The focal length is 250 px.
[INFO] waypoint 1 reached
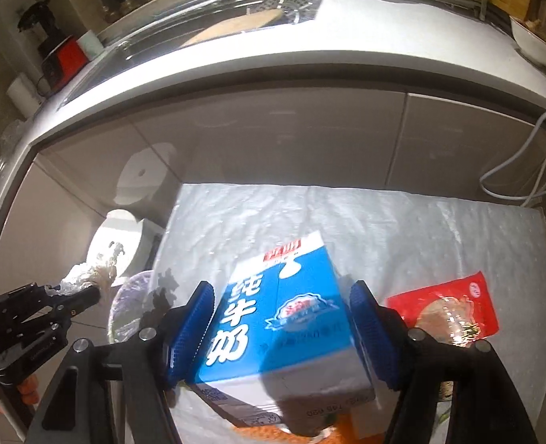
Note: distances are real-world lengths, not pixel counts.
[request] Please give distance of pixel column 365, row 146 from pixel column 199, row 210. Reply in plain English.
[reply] I'd say 26.2 centimetres.
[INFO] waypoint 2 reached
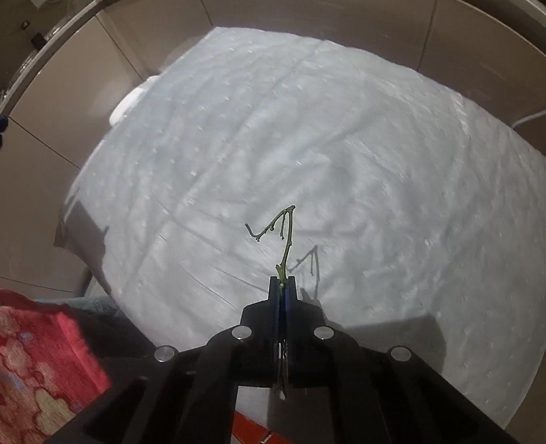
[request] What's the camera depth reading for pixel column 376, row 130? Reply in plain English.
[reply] Roughly 19.9 centimetres.
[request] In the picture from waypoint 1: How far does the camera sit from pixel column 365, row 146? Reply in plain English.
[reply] 33.9 centimetres or so.
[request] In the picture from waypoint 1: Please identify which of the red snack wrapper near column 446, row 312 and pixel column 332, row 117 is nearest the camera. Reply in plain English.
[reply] The red snack wrapper near column 446, row 312.
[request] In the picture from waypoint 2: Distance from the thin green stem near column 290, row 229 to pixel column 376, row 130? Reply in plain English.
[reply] Estimated: 12.1 centimetres.
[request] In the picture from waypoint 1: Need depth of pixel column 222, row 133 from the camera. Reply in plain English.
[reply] Pixel column 222, row 133 sits about 37.9 centimetres away.
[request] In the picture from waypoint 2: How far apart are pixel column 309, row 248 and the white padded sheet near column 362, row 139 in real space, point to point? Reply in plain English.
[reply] 10.7 centimetres or so.
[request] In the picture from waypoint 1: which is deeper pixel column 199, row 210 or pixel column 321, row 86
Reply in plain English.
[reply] Probably pixel column 199, row 210.
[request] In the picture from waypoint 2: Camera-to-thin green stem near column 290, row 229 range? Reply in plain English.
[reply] 18.3 centimetres from the camera.
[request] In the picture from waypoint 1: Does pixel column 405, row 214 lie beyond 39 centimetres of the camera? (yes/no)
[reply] no
